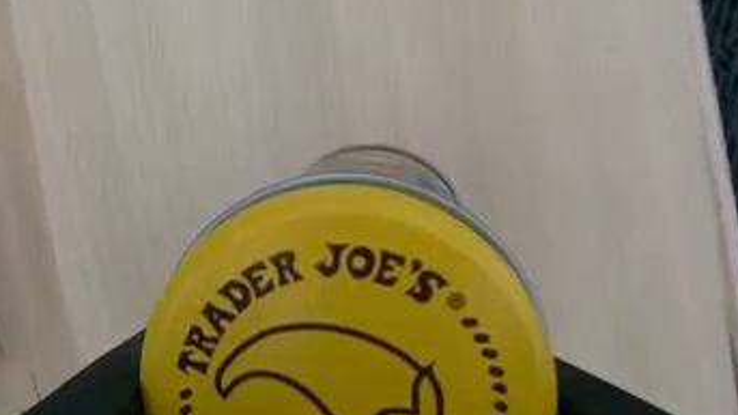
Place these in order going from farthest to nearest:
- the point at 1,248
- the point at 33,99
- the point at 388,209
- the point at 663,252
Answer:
1. the point at 1,248
2. the point at 663,252
3. the point at 33,99
4. the point at 388,209

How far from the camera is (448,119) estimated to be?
0.212 m

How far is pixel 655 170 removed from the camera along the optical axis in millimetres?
220

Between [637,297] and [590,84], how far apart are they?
6.5cm

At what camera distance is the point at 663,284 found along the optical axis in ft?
0.722

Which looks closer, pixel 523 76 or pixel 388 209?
pixel 388 209

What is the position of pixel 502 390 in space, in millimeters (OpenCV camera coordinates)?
(14, 20, 78)

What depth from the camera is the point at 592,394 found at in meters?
0.086

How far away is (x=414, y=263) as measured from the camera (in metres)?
0.076

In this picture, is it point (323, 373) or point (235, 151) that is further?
point (235, 151)

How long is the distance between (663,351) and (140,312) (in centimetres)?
15.7

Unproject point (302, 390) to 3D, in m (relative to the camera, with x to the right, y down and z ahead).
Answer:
(-0.008, 0.021, 0.077)

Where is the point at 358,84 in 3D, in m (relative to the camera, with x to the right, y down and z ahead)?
(-0.004, -0.036, 0.208)

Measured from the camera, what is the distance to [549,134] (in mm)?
216

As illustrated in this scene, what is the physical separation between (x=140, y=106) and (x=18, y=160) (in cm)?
17.5

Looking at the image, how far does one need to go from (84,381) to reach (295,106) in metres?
0.138

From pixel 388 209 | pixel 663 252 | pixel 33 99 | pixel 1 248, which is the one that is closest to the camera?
pixel 388 209

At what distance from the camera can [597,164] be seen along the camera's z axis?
0.714ft

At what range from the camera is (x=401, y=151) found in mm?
207

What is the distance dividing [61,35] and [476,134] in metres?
0.126

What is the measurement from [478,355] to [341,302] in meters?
0.016

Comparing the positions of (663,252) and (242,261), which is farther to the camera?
(663,252)

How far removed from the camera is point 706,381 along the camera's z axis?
22.2cm
